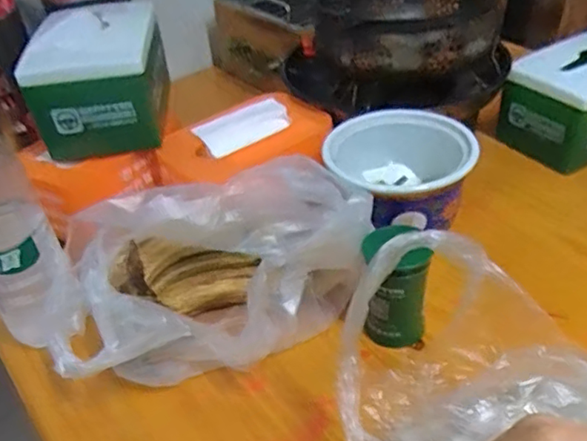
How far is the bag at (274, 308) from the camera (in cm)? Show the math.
Endpoints: (52, 344), (362, 269)
Real size ≈ 23.9 cm
Size in the image = sqrt((362 - 52)^2 + (344 - 269)^2) = 319 px
Focal length ≈ 590 px
Depth = focal length * real size / size in the image = 590 * 23.9 / 319 = 44.2 cm
